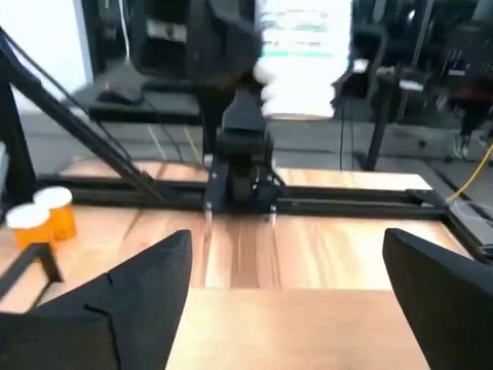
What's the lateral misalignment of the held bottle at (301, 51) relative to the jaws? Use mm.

14 to the right

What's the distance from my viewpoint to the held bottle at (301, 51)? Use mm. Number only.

214

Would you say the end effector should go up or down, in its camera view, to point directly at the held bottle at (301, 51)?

up

